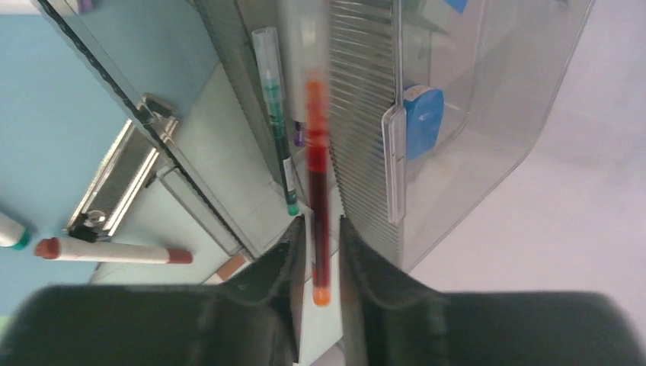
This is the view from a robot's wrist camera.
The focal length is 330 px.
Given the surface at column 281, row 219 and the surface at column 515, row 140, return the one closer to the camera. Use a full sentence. Between the surface at column 281, row 219 and the surface at column 515, row 140, the one that comes first in depth is the surface at column 515, row 140.
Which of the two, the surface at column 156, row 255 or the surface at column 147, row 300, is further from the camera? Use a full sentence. Ranking the surface at column 156, row 255 and the surface at column 147, row 300 by depth, the farther comes out as the surface at column 156, row 255.
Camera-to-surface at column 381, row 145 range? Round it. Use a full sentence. The depth of the surface at column 381, row 145 is 14 cm.
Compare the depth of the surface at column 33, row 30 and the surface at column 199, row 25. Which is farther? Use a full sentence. Between the surface at column 33, row 30 and the surface at column 199, row 25, the object deeper in the scene is the surface at column 199, row 25.
